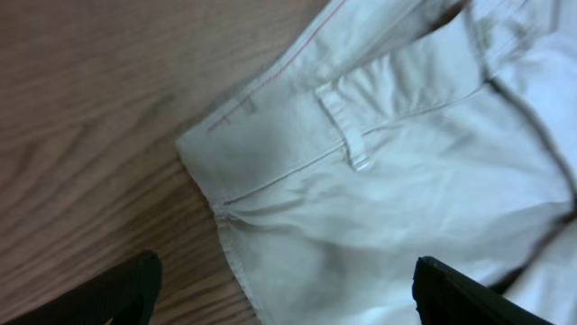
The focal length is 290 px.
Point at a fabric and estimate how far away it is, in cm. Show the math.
Position in the image: (370, 163)
Edge pixels: (219, 232), (527, 93)
Apparent span = sqrt((527 - 219)**2 + (232 - 93)**2) = 338 px
Real span ~ 23.6 cm
Distance = focal length * real span / apparent span = 290 * 23.6 / 338 = 20.2 cm
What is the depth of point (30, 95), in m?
0.171
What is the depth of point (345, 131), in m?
0.193
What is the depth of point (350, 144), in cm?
19.3
